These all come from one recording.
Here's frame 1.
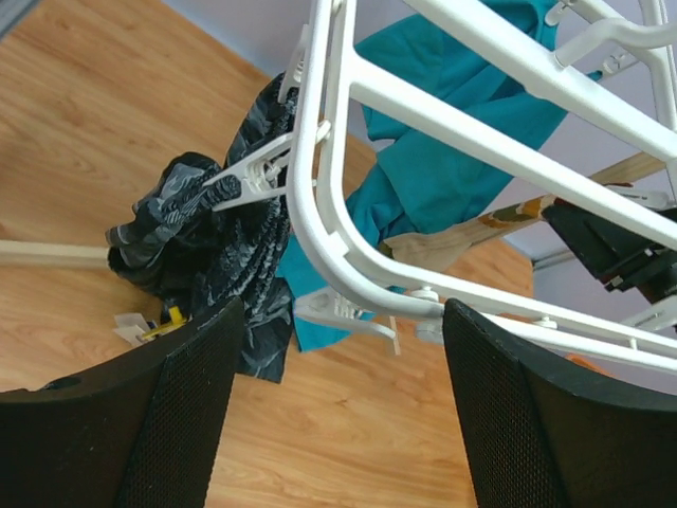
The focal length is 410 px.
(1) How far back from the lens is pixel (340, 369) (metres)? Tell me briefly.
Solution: Roughly 0.630m.
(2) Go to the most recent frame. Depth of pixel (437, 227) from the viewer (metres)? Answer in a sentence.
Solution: It's roughly 0.539m from the lens.
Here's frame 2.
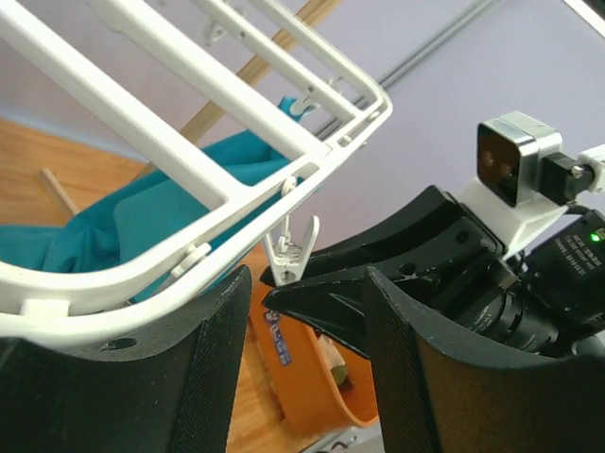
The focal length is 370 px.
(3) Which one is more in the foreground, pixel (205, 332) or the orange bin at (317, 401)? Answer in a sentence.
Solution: Pixel (205, 332) is nearer.
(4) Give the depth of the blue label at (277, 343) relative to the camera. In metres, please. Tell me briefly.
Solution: Close to 0.775m.
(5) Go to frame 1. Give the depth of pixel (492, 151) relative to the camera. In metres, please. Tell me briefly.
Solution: Somewhere near 0.203m.
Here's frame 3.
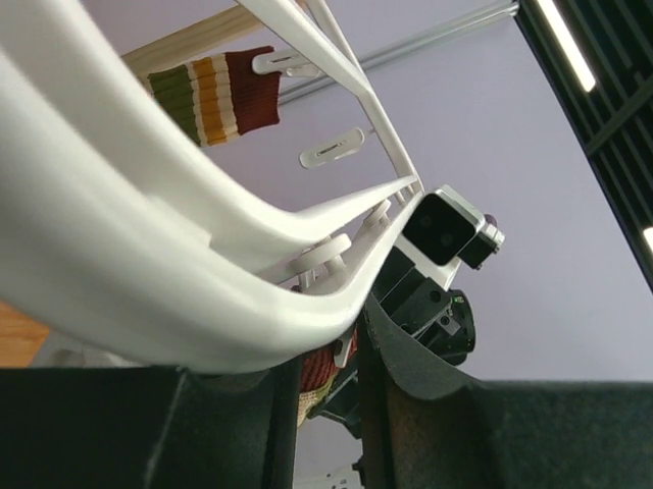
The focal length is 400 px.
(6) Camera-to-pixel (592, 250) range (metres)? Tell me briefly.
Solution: Somewhere near 0.767m.
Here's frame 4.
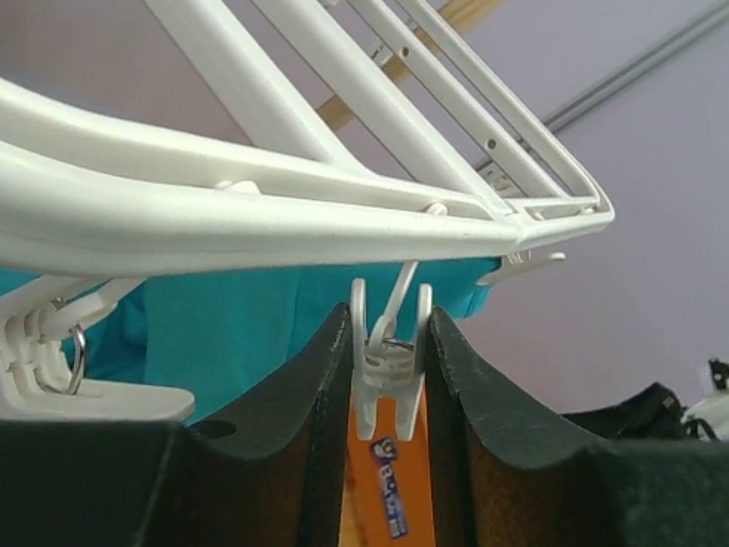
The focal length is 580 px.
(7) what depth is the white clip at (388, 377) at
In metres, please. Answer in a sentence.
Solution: It's roughly 0.148m from the lens.
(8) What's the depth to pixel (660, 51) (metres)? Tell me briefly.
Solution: Maybe 0.914m.
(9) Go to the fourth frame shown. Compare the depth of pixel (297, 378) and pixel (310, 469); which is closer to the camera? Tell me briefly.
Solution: Going with pixel (310, 469).
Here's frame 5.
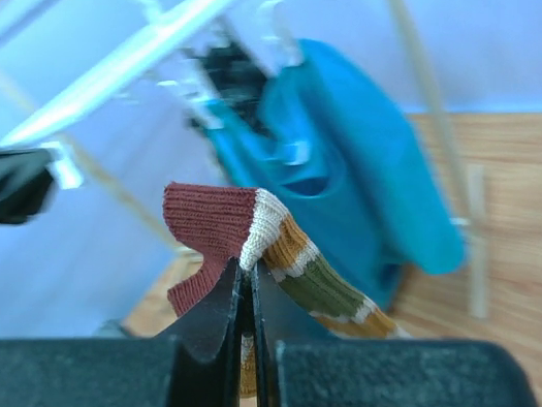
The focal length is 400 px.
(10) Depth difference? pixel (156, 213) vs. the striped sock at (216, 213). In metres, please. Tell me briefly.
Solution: Around 0.821m deeper.
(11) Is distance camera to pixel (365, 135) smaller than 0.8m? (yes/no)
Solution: yes
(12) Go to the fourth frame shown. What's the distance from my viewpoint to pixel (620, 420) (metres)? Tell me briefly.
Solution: Somewhere near 0.499m.
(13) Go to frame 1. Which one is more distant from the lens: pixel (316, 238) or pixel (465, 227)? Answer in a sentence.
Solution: That's pixel (465, 227).
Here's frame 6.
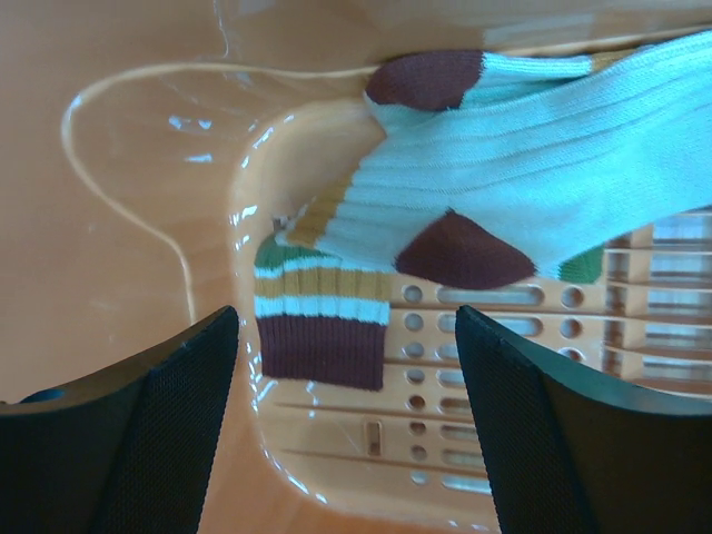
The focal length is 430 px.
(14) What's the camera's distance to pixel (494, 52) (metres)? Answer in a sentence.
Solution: It's roughly 0.155m from the lens.
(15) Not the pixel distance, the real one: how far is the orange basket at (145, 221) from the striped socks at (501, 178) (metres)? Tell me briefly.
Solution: ~0.152m
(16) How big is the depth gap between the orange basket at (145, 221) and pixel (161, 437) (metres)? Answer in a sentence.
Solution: My estimate is 0.099m.
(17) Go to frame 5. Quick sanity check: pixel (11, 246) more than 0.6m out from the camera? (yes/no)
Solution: yes
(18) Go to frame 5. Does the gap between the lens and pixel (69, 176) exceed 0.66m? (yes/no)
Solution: no
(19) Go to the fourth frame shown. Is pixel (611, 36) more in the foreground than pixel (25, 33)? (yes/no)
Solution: no
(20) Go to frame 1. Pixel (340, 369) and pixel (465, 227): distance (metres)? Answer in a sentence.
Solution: It's about 0.292m.
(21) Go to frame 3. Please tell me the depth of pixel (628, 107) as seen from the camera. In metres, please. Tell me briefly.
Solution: Estimated at 1.957m.
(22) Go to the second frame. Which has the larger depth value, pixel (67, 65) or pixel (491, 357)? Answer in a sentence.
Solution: Pixel (67, 65) sits farther back.
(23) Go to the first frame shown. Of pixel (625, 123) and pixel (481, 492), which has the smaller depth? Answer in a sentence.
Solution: Pixel (481, 492) is in front.
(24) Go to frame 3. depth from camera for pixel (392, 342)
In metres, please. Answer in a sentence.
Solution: Its depth is about 0.095m.
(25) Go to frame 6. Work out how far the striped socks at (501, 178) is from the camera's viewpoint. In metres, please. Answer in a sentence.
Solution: The camera is 0.171m from the striped socks at (501, 178).
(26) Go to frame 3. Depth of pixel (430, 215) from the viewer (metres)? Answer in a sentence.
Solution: Its depth is about 0.263m.
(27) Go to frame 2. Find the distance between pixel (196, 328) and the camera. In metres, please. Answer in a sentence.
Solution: I'd estimate 0.085m.
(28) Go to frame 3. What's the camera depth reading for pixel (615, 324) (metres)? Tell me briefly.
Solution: Roughly 0.742m from the viewpoint.
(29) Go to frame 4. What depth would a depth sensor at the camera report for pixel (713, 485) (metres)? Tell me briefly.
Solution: Depth: 0.031m.
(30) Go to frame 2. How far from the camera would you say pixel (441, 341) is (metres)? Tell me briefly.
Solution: 0.080m, roughly.
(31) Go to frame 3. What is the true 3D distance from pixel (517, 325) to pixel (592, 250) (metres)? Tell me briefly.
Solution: 0.206m or so.
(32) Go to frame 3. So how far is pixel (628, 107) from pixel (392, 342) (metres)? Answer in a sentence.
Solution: I get 2.469m.
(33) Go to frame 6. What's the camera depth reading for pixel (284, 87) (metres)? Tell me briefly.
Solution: Depth: 0.188m.
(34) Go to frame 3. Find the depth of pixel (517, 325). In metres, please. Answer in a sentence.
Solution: It's roughly 0.772m from the lens.
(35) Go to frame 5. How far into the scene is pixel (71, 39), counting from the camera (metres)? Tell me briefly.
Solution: Approximately 0.776m.
